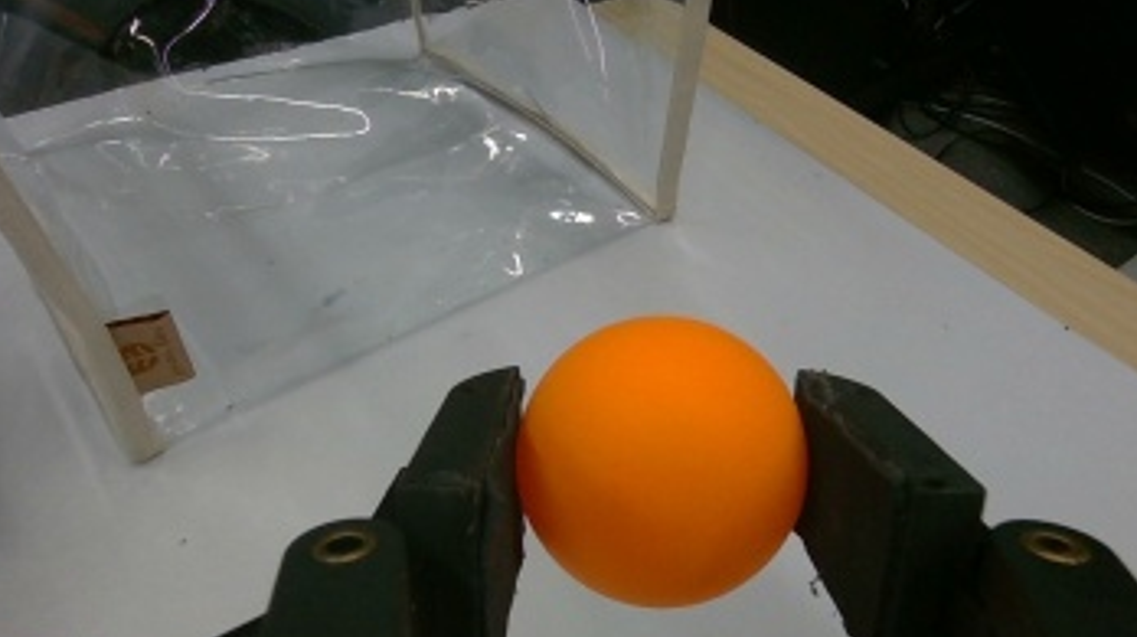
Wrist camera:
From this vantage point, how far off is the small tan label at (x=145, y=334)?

0.214 metres

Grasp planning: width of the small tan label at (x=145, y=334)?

0.018 metres

